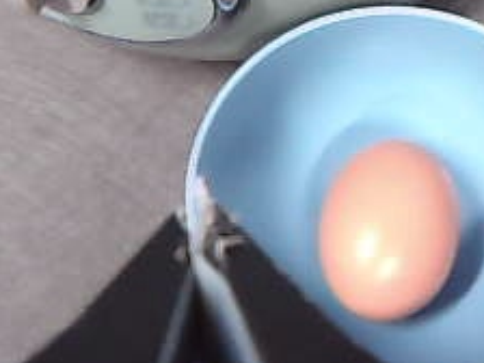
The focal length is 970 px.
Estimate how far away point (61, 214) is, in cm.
36.3
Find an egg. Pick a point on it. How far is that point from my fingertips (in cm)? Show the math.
Where the fingertips would meet: pixel (208, 280), depth ≈ 12.3 cm
Egg: pixel (390, 227), depth ≈ 29.6 cm
Ahead = object depth - fingertip depth = 29.6 - 12.3 = 17.3 cm
Right of the fingertips ≈ 5.6 cm
Down from the fingertips ≈ 2.5 cm
Straight-line distance = sqrt(ahead^2 + right^2 + down^2) = sqrt(17.3^2 + 5.6^2 + 2.5^2) = 18.4 cm
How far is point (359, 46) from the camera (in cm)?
32.6
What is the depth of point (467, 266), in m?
0.309
